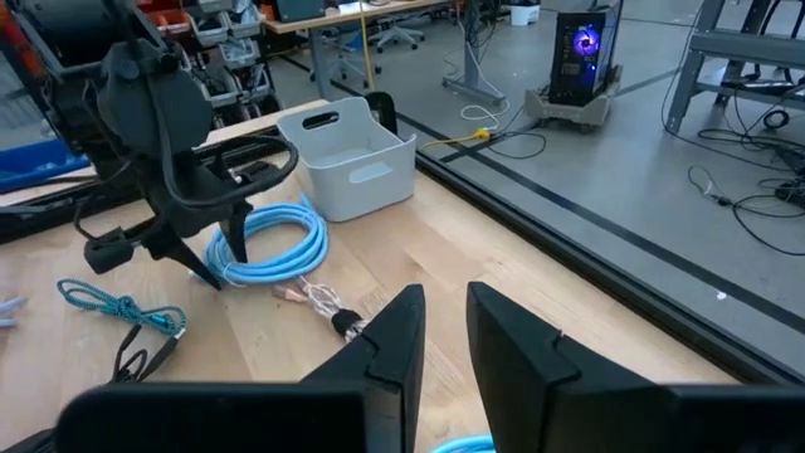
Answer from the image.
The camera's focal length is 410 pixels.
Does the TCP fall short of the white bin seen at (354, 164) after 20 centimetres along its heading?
yes
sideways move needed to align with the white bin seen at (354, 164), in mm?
left 67 millimetres
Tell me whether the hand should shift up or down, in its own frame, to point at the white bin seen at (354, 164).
down
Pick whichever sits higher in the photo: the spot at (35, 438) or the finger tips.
the finger tips
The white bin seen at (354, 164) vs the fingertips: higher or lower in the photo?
higher
